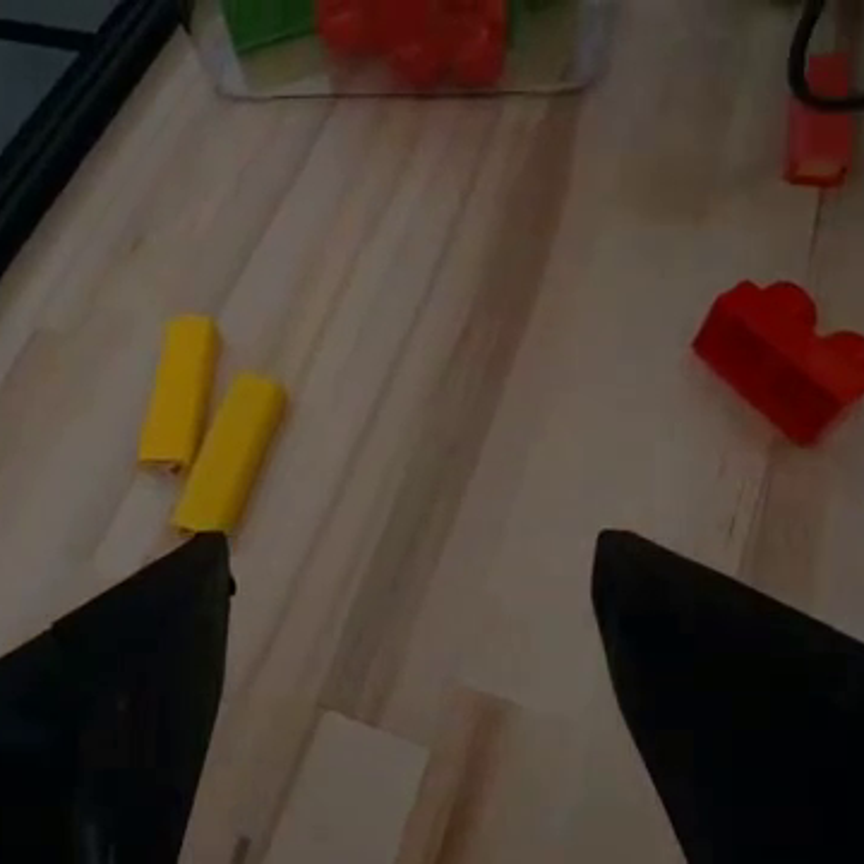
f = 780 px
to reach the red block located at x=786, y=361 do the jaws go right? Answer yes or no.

yes

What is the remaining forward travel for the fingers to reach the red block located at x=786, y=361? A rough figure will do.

About 19 cm along the axis.

